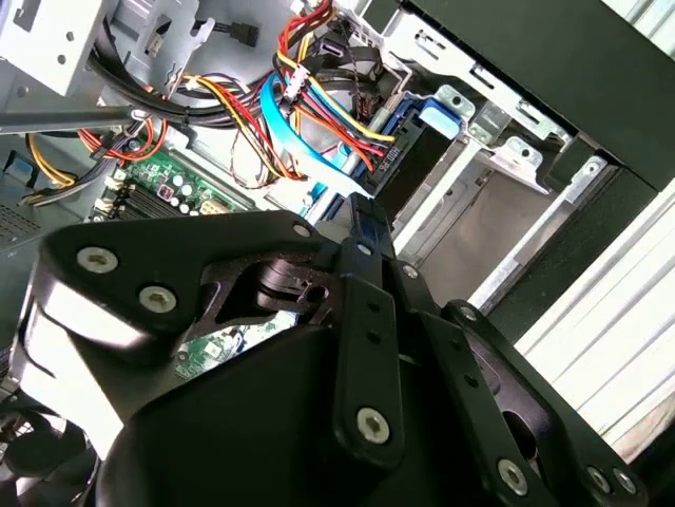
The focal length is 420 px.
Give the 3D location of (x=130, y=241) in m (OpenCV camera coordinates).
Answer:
(-0.039, -0.002, 0.078)

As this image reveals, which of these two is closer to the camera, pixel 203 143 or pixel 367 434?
pixel 367 434

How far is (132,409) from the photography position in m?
0.065

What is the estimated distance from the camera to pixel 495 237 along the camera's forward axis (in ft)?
0.819

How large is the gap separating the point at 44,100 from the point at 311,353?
0.725 ft

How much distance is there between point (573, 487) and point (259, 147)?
0.225 metres

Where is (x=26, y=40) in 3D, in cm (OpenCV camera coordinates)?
(-12.4, -8.5, 16.6)

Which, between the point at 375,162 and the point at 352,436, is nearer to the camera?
the point at 352,436

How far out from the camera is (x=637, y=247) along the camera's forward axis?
0.343 metres

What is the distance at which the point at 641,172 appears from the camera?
0.514 ft

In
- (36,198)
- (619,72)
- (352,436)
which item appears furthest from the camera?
(36,198)

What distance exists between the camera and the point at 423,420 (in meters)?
0.081

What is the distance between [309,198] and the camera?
0.869 feet

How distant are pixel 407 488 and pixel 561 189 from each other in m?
0.141

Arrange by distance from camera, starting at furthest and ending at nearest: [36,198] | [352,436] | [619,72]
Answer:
1. [36,198]
2. [619,72]
3. [352,436]

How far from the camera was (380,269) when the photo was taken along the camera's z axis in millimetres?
119

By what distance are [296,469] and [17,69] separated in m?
0.221

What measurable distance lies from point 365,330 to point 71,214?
0.362 meters

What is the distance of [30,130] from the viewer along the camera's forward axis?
0.209 m

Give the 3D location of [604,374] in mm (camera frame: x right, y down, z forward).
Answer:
(249, 114, 382)

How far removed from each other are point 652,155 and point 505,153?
52mm

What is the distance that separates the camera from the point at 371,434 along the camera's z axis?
6.4cm

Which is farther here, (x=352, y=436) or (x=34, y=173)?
(x=34, y=173)
